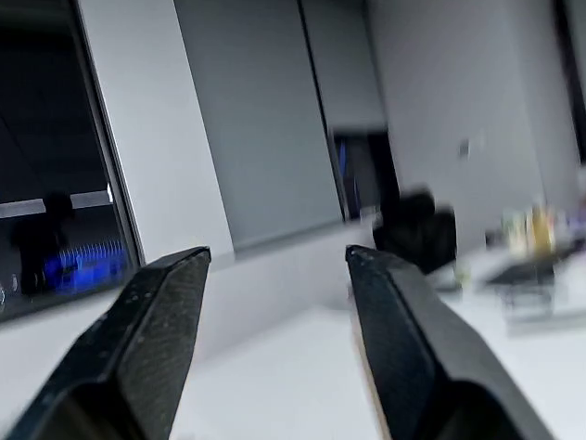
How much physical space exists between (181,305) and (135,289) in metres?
0.014

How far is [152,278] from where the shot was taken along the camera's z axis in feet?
0.225

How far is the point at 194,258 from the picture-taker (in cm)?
8.7

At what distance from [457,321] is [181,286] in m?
0.067

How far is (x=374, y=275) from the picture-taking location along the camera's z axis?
74mm

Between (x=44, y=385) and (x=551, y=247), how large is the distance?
127.4 centimetres

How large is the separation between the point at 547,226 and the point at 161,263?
1.261 metres

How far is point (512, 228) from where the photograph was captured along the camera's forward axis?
1.042m

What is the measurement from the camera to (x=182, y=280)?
7.6 centimetres

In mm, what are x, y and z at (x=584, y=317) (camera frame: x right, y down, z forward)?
(561, 186, 529)

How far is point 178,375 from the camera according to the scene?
0.230ft

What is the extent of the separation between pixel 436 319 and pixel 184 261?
0.066 m

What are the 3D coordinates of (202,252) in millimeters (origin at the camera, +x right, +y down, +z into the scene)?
(-32, 11, 97)

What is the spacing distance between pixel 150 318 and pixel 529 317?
2.507ft

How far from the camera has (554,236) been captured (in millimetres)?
985

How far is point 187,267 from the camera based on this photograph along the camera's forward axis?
0.081m

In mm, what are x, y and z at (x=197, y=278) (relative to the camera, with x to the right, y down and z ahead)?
(-31, 19, 89)

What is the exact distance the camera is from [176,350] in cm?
7.0
